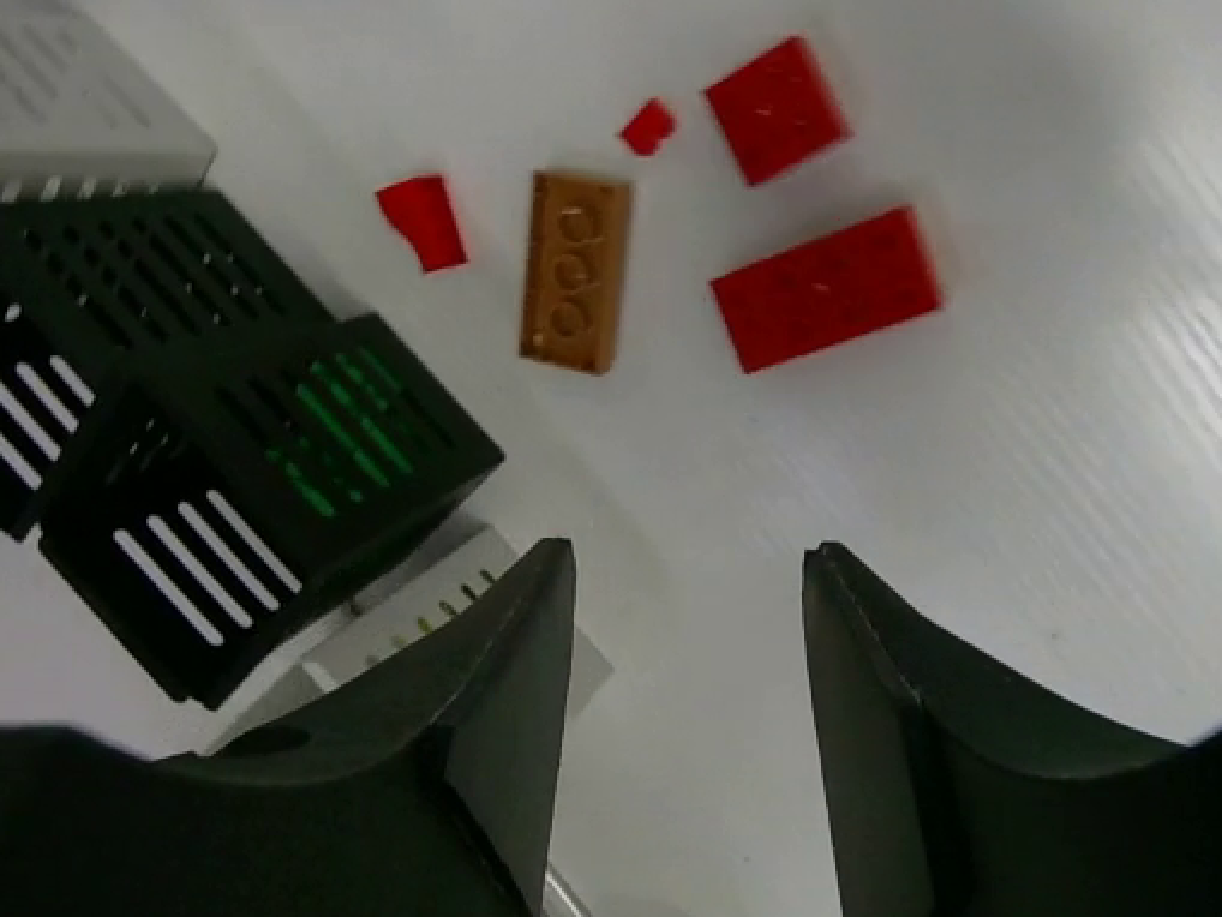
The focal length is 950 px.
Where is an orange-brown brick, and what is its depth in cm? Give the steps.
Location: (577, 272)
Edges: (567, 369), (583, 172)
Size in the image = sqrt((583 - 567)**2 + (369 - 172)**2) = 198 px
True size ~ 6.5 cm
Depth = focal length * true size / size in the image = 950 * 6.5 / 198 = 31.2 cm
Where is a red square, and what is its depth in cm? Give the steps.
Location: (776, 109)
Edges: (751, 62), (802, 163)
Size in the image = sqrt((802 - 751)**2 + (163 - 62)**2) = 113 px
True size ~ 3.2 cm
Depth = focal length * true size / size in the image = 950 * 3.2 / 113 = 26.9 cm
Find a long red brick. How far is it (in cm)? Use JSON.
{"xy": [824, 284], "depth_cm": 27.8}
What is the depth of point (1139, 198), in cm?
26.1
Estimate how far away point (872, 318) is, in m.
0.28
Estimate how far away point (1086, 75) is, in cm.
25.7
